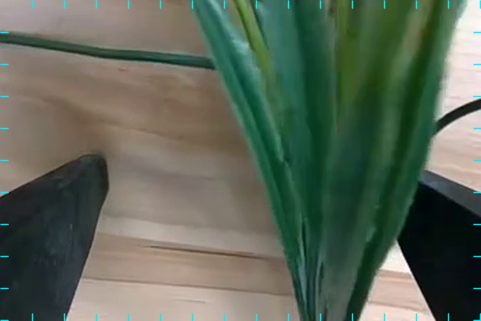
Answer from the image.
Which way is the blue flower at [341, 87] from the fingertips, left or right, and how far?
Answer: 18 mm to the right
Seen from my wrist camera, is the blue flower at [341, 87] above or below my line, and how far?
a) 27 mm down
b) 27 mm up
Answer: b) 27 mm up
